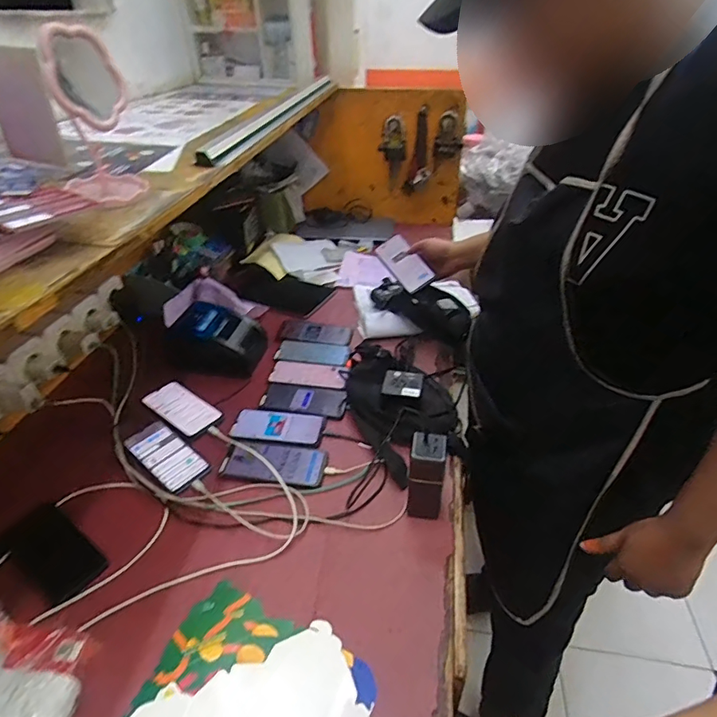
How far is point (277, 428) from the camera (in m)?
0.852
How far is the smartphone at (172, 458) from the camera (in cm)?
80.1
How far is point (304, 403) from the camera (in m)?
0.906
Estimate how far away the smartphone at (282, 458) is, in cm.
78.1
